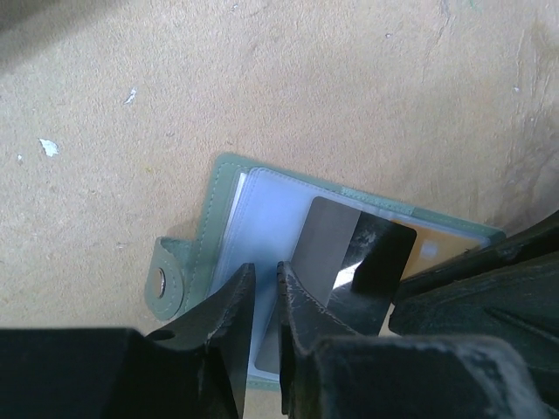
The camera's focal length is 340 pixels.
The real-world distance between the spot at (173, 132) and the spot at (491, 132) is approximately 6.3 inches.
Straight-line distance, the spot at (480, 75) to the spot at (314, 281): 5.3 inches.
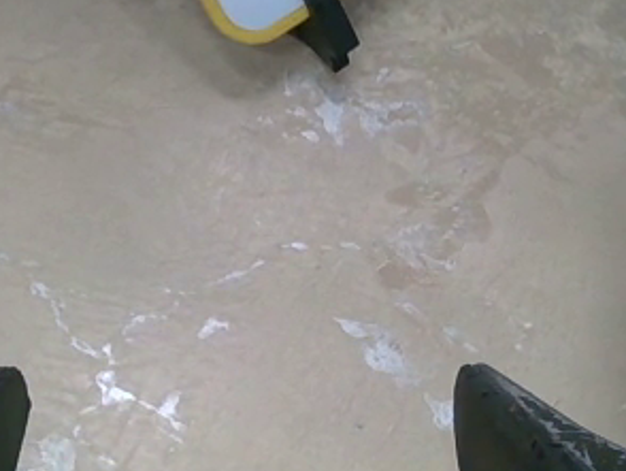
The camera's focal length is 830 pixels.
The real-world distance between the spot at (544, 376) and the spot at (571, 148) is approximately 4.2 inches.
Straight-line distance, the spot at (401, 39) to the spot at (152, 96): 4.8 inches.
